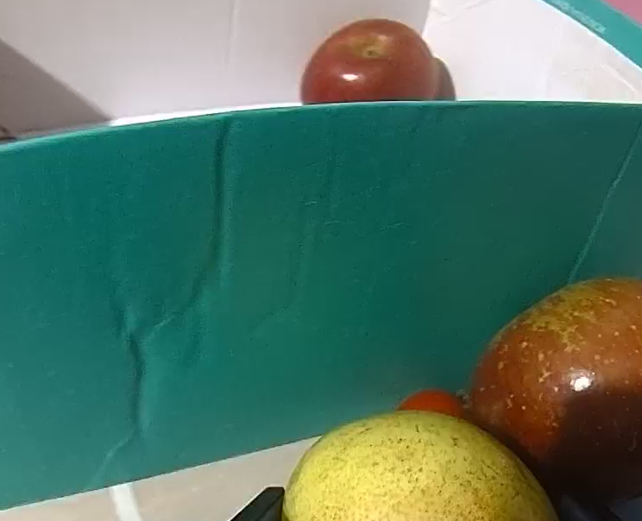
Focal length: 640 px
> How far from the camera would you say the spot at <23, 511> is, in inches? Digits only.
6.2
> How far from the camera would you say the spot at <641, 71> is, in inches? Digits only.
8.2
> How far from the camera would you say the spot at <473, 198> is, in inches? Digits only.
5.6
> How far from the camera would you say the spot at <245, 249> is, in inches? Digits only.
5.0
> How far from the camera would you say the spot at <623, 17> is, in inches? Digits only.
8.5
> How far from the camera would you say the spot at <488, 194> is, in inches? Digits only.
5.6
